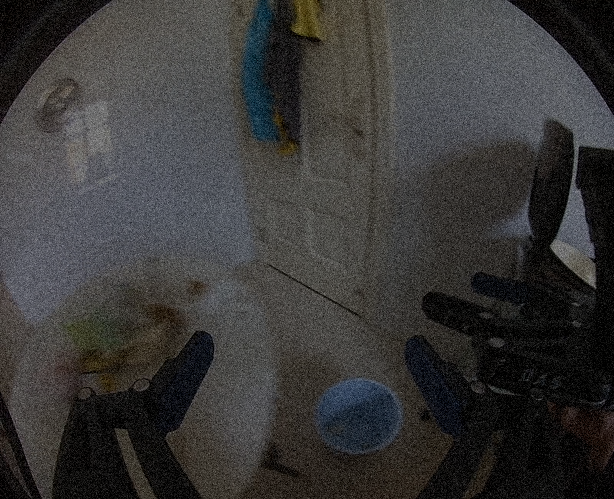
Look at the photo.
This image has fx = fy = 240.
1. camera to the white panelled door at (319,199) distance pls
109.6 cm.
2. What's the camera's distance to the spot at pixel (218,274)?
39.6 cm.
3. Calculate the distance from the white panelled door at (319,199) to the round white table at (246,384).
97.6 cm.
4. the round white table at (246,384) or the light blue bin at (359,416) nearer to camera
The round white table.
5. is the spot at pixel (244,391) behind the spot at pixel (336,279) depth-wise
Nope.
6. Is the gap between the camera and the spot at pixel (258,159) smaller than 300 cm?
Yep.
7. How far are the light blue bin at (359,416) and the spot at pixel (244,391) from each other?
73.9 cm.
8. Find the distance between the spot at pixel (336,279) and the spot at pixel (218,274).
92.0 cm.
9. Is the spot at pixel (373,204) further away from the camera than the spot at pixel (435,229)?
Yep.
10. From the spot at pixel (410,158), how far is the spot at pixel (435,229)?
25.3 cm.
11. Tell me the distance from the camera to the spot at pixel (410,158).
69.7 cm.
